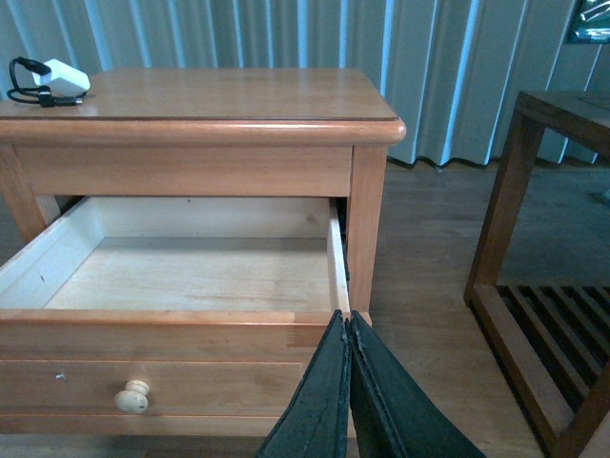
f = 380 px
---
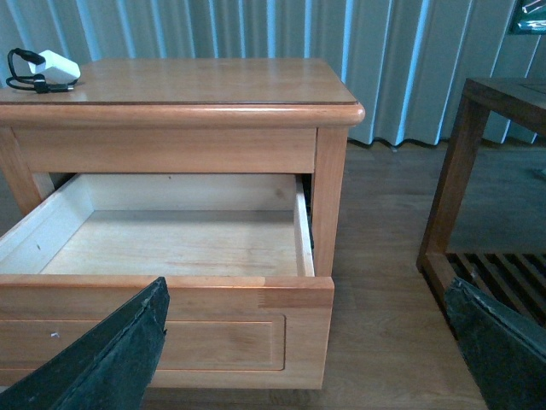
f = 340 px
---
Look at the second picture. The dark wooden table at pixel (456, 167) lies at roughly seventy-three centimetres from the camera.
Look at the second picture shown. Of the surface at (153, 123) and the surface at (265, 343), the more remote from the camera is the surface at (153, 123).
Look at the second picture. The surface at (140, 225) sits fifty-two centimetres from the camera.
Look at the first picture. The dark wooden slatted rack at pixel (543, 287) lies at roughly eighty-six centimetres from the camera.
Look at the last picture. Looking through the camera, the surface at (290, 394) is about sixty centimetres away.
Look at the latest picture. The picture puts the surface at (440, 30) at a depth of one hundred forty-two centimetres.
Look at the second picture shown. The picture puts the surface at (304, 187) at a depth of fifty-one centimetres.
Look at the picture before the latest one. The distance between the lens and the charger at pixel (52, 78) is forty-three centimetres.
